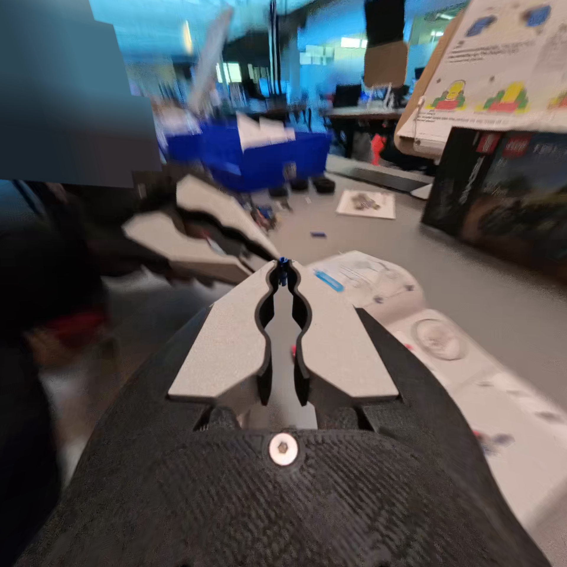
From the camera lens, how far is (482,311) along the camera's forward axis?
0.809 ft

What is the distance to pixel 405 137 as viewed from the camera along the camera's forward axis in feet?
1.501

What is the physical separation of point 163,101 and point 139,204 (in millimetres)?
1892

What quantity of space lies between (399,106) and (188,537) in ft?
8.763

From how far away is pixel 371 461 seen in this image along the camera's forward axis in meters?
0.048

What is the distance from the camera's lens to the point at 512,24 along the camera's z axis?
356 mm

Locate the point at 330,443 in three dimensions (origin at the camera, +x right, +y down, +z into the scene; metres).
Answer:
(0.010, 0.034, 0.050)

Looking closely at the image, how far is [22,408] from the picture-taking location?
0.167m

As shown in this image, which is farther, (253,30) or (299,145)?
(253,30)

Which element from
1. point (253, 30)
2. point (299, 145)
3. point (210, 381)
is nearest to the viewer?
point (210, 381)

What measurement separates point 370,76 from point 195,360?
2.375 meters

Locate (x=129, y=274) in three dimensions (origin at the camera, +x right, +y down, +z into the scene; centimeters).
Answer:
(-16.1, -0.9, 24.9)

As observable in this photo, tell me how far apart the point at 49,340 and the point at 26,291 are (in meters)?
0.053

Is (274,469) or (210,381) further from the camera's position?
(210,381)

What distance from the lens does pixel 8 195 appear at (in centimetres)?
147.7

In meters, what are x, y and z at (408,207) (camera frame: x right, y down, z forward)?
(0.248, -0.151, 0.471)

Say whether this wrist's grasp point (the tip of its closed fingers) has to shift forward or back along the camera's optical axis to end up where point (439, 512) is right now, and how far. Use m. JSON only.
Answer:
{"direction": "back", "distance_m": 0.111}

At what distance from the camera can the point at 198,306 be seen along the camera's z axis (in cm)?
25.8

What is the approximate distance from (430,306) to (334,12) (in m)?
7.224

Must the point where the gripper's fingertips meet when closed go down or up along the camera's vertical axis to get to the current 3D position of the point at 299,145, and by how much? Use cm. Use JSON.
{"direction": "up", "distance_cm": 31.8}

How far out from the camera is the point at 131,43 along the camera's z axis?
4.170 m

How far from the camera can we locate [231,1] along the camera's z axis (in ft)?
14.556

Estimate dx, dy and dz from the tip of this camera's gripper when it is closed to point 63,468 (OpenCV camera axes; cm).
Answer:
(-15.9, 14.8, 1.9)

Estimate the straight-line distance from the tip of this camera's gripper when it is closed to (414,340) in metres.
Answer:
0.150

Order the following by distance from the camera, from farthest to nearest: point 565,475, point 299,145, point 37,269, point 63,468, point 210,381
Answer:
1. point 299,145
2. point 37,269
3. point 63,468
4. point 565,475
5. point 210,381

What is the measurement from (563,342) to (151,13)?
6.528 m
